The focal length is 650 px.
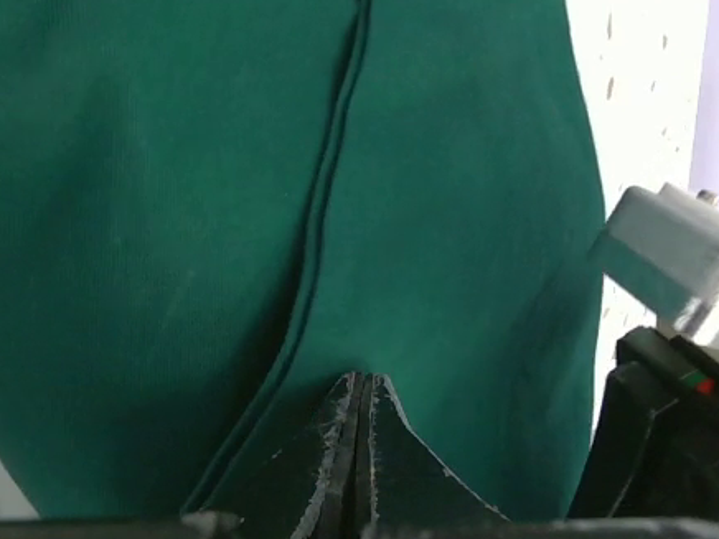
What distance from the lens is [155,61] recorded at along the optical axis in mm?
131

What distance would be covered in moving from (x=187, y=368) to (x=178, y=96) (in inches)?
2.19

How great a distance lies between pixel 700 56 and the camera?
632 mm

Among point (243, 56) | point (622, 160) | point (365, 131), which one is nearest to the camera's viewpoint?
point (243, 56)

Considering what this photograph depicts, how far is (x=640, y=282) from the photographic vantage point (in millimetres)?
147

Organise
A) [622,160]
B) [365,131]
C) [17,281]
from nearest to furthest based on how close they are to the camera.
[17,281], [365,131], [622,160]

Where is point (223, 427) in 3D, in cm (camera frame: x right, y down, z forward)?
(-2.8, 3.3, 13.6)

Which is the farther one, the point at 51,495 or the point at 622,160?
the point at 622,160

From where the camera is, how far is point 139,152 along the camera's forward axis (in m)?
0.126

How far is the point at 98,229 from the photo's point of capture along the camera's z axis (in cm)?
12.3

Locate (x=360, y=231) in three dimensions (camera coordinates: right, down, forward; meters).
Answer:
(0.000, -0.010, 0.163)

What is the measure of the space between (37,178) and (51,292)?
2.1cm

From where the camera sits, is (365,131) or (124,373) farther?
(365,131)

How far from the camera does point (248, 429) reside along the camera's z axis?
0.444 feet

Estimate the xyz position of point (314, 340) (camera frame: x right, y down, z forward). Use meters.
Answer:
(-0.010, 0.016, 0.147)

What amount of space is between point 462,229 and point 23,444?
130 mm

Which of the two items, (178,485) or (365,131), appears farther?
(365,131)

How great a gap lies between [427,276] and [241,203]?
0.064 m

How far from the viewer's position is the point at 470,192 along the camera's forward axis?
206 mm

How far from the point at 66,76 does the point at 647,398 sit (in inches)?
6.38

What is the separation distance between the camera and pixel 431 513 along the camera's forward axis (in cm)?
7.3

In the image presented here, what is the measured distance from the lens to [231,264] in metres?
0.138

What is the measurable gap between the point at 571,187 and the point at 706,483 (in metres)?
0.133
